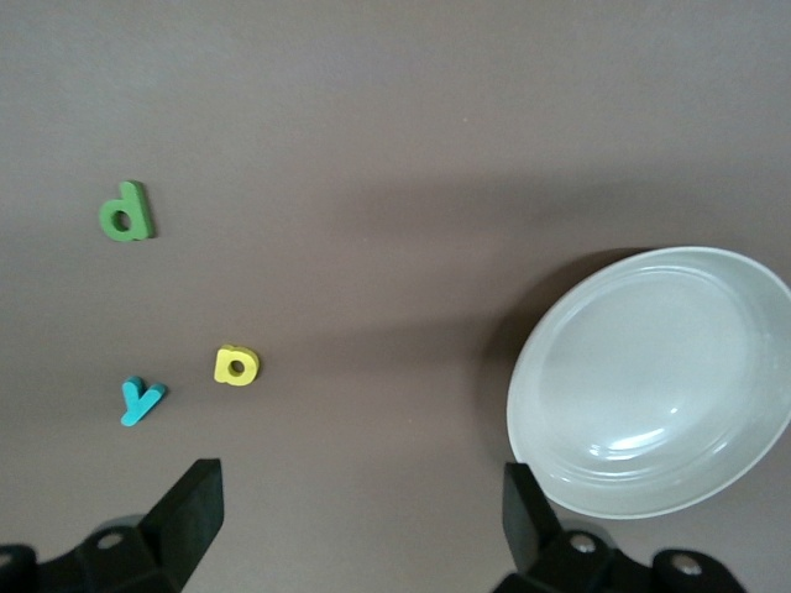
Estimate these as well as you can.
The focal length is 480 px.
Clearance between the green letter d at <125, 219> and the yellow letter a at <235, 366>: 0.076 metres
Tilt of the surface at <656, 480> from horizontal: 23°
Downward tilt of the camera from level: 71°
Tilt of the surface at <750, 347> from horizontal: 16°
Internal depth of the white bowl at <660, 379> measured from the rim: 0.019 metres
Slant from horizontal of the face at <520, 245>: 0°
